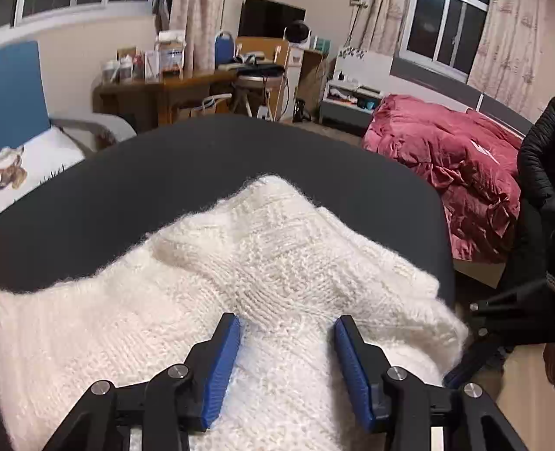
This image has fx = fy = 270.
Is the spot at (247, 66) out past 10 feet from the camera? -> no
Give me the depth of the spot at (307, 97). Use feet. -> 8.3 feet
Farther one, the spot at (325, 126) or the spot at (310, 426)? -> the spot at (325, 126)
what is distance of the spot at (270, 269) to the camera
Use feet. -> 0.5 feet
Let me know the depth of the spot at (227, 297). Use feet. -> 0.5 feet
